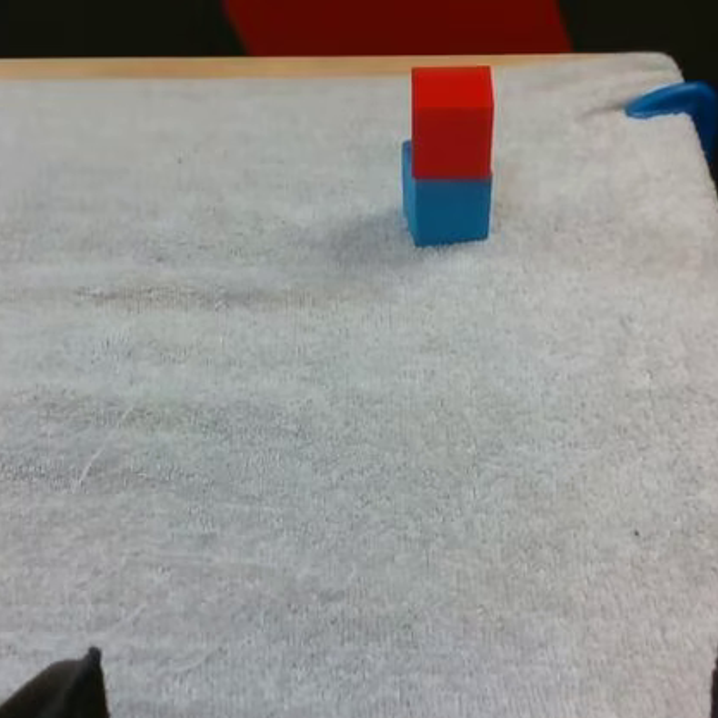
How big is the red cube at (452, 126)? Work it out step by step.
True span ≈ 5.3 cm
Endpoints: (452, 68), (452, 178)
Span in the image = 178 - 68 = 110 px
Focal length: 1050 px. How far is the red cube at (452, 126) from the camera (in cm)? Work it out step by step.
Depth = focal length × true span / span in the image = 1050 × 5.3 / 110 = 50.6 cm
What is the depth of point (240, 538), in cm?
41.1
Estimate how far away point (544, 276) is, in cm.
52.0
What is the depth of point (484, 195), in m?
0.528
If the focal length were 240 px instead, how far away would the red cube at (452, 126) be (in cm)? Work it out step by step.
Depth = focal length × true span / span in the image = 240 × 5.3 / 110 = 11.6 cm
